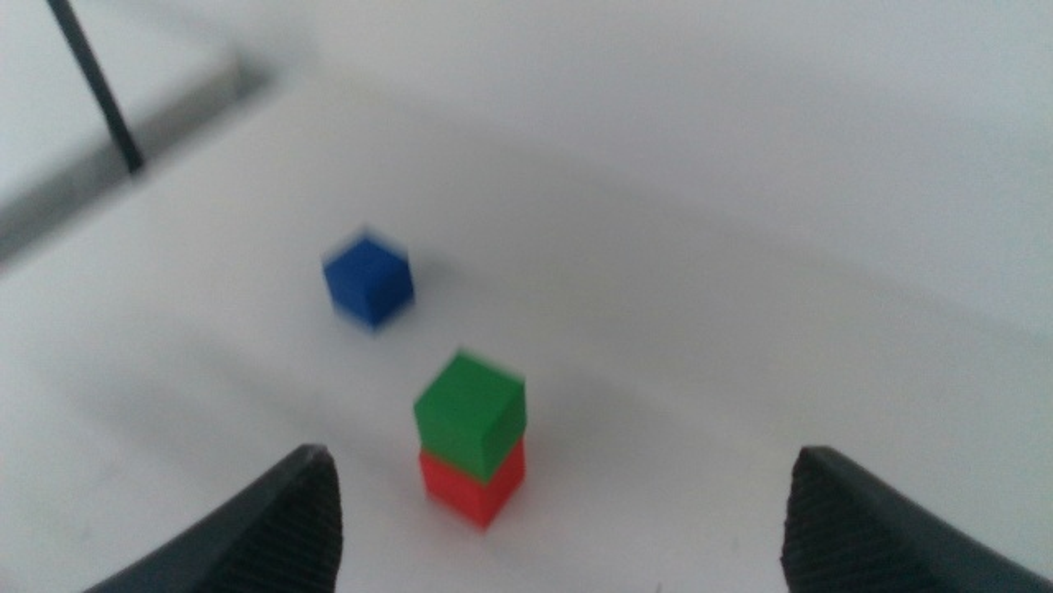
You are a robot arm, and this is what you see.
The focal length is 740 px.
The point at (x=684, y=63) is 15.5 cm above the table.
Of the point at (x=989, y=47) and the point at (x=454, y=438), the point at (x=454, y=438) is lower.
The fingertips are 37.1 cm off the table.
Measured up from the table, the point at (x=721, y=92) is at 14.1 cm.
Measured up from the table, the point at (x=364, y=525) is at 0.0 cm.
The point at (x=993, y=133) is 16.4 cm above the table.
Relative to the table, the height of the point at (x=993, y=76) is 20.4 cm.
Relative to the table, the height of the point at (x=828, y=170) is 10.0 cm.
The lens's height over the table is 48.0 cm.
